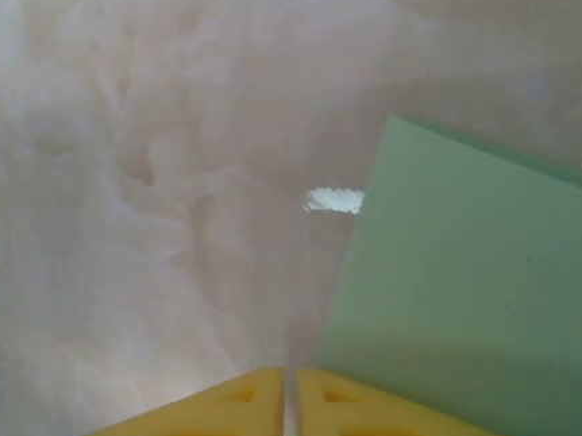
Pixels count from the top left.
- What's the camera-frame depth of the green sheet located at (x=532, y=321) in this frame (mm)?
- 72 millimetres from the camera.
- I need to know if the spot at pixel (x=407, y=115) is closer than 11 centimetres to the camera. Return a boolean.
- true
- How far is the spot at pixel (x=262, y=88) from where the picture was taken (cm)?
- Maybe 9.4 centimetres.
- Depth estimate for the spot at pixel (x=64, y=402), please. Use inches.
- I'd say 5.8 inches.
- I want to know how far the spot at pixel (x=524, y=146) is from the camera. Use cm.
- It's 7.0 centimetres away.
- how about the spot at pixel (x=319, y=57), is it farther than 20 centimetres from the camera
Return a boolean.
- false
